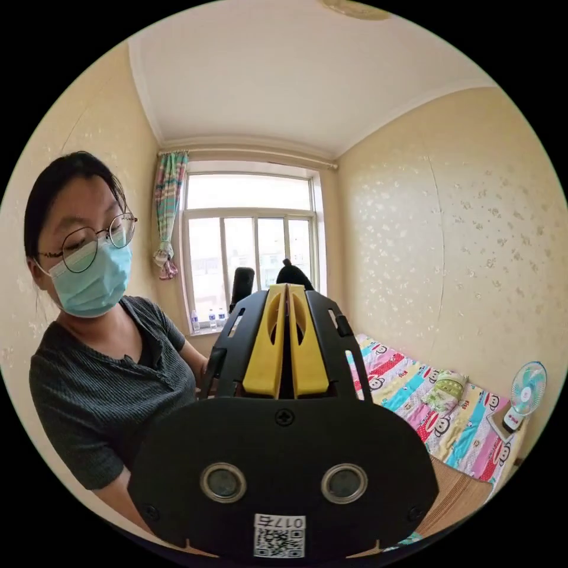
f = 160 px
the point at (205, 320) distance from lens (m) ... 1.85
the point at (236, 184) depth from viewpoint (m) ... 1.86
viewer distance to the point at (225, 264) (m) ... 1.89
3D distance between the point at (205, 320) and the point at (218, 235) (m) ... 1.04
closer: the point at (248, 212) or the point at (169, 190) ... point at (169, 190)
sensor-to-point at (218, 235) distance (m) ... 1.83
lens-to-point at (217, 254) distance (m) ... 1.85
